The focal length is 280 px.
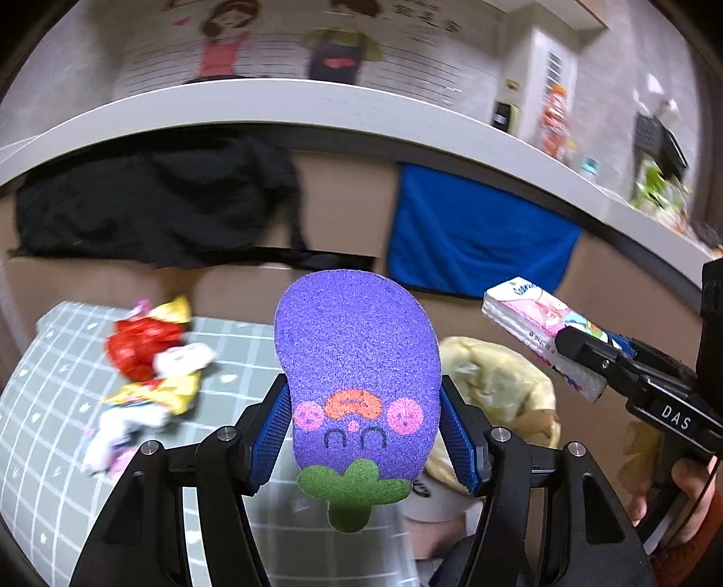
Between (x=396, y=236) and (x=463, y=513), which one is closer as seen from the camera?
(x=396, y=236)

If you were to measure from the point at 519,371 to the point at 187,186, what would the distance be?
1.823 feet

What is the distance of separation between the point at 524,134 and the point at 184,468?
905mm

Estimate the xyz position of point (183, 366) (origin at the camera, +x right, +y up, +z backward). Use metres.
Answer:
(-0.210, -0.073, -0.271)

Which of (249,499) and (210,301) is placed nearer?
(249,499)

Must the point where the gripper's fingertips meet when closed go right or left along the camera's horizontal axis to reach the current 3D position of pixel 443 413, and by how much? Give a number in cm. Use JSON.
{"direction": "right", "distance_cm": 3.2}

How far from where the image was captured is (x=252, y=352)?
0.345 m

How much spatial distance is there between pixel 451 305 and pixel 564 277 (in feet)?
0.815

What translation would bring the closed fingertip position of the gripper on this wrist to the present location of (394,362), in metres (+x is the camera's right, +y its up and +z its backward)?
(0.013, 0.012, 0.025)

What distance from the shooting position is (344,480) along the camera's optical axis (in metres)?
0.089

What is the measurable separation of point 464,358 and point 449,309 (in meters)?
0.083

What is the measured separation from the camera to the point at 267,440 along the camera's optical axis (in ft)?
0.255

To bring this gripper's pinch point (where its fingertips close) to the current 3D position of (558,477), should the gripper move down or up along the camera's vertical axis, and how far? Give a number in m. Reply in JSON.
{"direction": "down", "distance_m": 0.018}

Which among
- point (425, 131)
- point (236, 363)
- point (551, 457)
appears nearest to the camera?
point (551, 457)

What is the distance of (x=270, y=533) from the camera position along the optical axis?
167 mm

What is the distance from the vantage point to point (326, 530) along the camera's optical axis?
0.181 meters

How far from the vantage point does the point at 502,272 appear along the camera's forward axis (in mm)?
398

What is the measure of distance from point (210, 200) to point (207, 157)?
5.5 centimetres

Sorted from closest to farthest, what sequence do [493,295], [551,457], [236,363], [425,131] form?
1. [551,457]
2. [493,295]
3. [425,131]
4. [236,363]

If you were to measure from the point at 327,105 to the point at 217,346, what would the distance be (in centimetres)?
32.7

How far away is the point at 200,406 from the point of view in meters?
0.259

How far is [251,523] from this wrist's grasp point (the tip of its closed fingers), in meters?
0.186

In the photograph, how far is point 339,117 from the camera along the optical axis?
0.244 metres

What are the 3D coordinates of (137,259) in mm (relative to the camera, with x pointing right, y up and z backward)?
(-323, 65, -298)

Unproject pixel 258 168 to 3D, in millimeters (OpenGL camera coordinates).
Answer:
(-114, 149, -263)

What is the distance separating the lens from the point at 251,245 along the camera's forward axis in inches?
12.74

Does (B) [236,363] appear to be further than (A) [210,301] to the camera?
No
